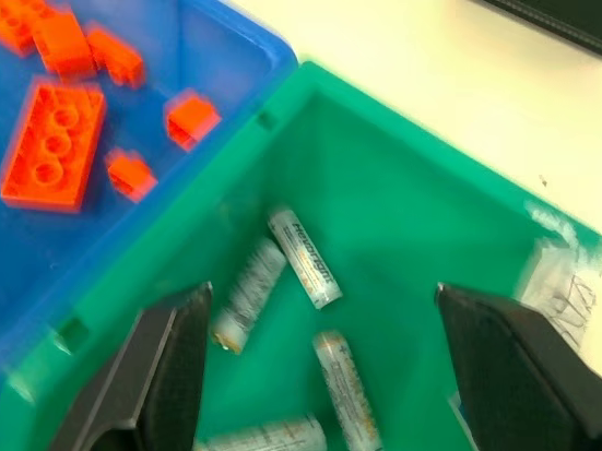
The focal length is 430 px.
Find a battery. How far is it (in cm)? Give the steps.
Location: (318, 281)
Endpoints: (277, 211), (330, 302)
Size in the image = sqrt((330 - 277)^2 + (302 - 211)^2) = 105 px
Real size: about 4.9 cm
Distance from the camera = focal length * real size / size in the image = 430 * 4.9 / 105 = 20.1 cm
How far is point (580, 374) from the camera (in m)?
0.06
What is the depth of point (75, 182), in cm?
19.5
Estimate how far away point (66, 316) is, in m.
0.11
